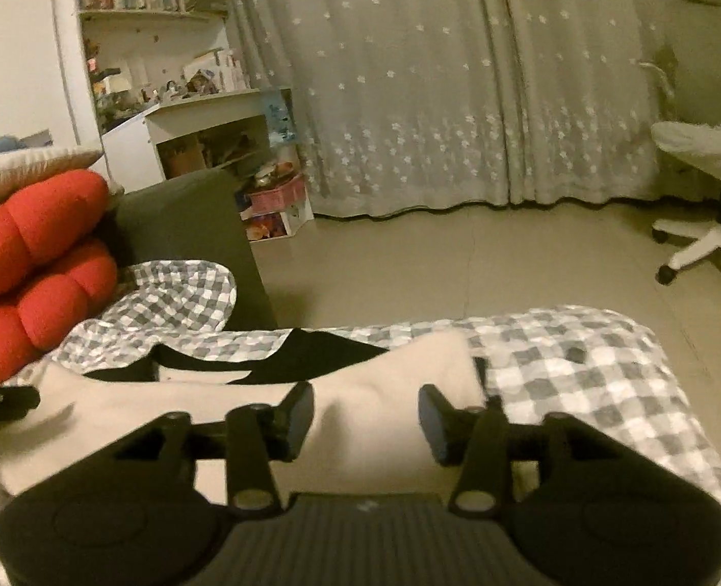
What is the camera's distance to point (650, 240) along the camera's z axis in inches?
43.55

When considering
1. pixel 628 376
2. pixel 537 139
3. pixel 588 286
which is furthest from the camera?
pixel 537 139

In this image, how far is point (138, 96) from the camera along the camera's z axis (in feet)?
3.839

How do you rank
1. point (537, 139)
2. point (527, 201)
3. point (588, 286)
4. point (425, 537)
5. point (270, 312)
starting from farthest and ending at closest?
1. point (527, 201)
2. point (537, 139)
3. point (588, 286)
4. point (270, 312)
5. point (425, 537)

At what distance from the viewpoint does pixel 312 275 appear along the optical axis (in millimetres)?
1417

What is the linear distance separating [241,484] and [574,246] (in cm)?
140.2

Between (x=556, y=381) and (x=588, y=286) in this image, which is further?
(x=588, y=286)

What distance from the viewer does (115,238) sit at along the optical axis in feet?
1.827

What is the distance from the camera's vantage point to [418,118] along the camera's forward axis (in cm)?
152.4

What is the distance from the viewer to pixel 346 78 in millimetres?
1502

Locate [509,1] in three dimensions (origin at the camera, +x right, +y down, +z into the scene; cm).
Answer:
(59.9, -119.2, 111.3)

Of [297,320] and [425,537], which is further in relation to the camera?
[297,320]

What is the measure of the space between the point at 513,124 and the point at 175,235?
1.394 meters

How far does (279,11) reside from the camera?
140.7 centimetres

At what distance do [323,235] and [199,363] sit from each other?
1512 mm

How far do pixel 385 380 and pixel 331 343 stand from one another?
7.9 centimetres

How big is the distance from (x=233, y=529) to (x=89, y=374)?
35.2 centimetres

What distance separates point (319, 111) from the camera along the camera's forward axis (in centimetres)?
161.3

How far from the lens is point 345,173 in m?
1.738

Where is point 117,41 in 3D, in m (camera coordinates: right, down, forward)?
(-1.026, -1.069, 1.083)

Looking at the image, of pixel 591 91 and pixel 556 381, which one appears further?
pixel 591 91

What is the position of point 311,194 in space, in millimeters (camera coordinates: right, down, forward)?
(-251, -508, 1905)

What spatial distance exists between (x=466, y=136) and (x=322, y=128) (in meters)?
0.661
